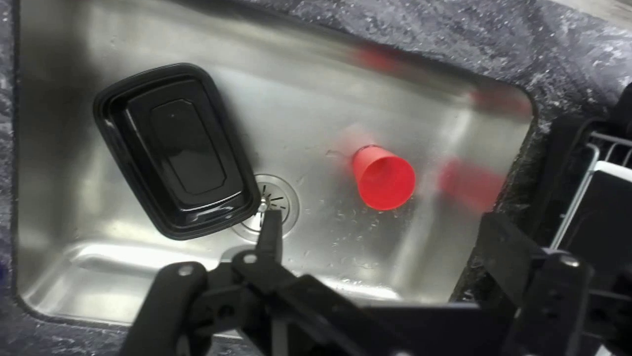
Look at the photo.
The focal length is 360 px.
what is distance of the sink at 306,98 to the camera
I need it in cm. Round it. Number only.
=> 50
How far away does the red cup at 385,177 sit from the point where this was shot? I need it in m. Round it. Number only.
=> 0.47
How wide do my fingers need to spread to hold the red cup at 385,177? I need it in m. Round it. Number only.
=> 0.07
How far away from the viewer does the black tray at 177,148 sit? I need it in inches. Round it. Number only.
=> 20
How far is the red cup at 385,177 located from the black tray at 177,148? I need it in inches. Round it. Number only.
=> 11
